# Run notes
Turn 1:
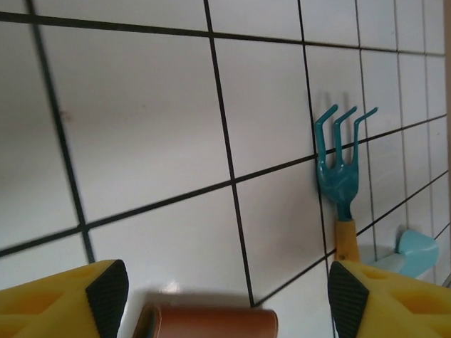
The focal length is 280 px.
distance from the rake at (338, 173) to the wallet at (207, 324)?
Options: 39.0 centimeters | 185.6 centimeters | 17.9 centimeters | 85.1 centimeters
17.9 centimeters
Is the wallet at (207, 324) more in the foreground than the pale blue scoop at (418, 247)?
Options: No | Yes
Yes
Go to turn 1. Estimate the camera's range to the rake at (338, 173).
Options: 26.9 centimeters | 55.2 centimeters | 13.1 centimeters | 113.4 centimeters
26.9 centimeters
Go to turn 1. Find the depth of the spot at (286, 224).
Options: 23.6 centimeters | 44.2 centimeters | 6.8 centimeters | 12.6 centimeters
23.6 centimeters
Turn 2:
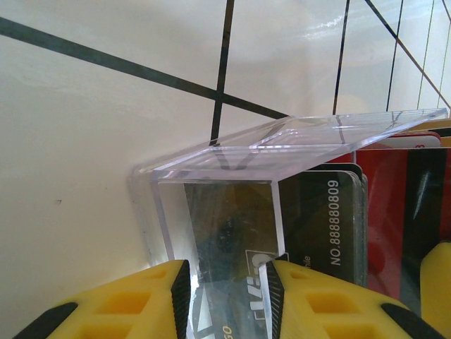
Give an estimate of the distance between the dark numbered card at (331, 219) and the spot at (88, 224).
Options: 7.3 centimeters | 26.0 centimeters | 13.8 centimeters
7.3 centimeters
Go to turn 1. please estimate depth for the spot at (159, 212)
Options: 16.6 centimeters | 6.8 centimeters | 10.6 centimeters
16.6 centimeters
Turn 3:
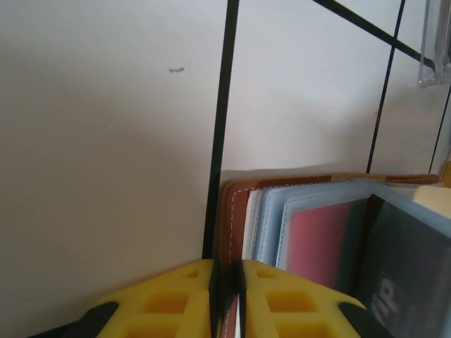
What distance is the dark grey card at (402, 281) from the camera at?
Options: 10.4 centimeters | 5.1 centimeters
10.4 centimeters
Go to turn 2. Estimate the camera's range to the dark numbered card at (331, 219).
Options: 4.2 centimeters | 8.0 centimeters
8.0 centimeters
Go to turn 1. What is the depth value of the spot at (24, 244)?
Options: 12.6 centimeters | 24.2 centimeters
12.6 centimeters
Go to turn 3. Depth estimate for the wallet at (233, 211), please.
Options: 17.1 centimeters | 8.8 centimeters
8.8 centimeters
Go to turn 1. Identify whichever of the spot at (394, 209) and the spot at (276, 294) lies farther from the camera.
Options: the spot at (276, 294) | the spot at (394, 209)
the spot at (394, 209)
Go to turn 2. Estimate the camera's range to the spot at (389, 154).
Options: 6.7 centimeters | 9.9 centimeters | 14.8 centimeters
9.9 centimeters
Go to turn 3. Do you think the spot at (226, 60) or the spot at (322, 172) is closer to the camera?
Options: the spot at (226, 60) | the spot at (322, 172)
the spot at (226, 60)
